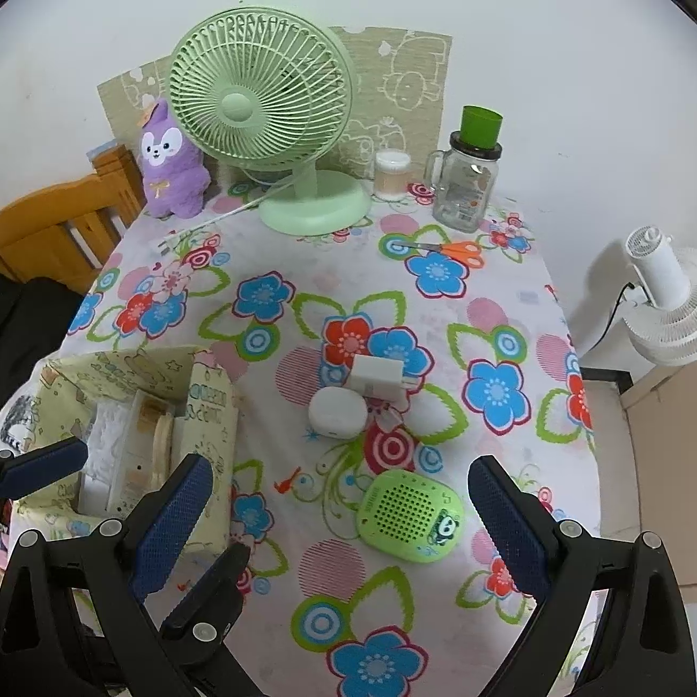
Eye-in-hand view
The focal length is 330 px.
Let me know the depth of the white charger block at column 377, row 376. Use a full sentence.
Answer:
Relative to the camera, the white charger block at column 377, row 376 sits at a depth of 28.9 cm.
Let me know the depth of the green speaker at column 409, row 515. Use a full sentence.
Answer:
Relative to the camera, the green speaker at column 409, row 515 sits at a depth of 25.6 cm.
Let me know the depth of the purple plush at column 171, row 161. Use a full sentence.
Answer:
Relative to the camera, the purple plush at column 171, row 161 sits at a depth of 39.9 cm.
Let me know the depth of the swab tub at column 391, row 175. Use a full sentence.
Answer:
Relative to the camera, the swab tub at column 391, row 175 sits at a depth of 43.6 cm.
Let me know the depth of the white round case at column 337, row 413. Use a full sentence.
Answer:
Relative to the camera, the white round case at column 337, row 413 sits at a depth of 29.0 cm.
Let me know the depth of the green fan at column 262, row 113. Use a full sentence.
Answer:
Relative to the camera, the green fan at column 262, row 113 sits at a depth of 24.6 cm.
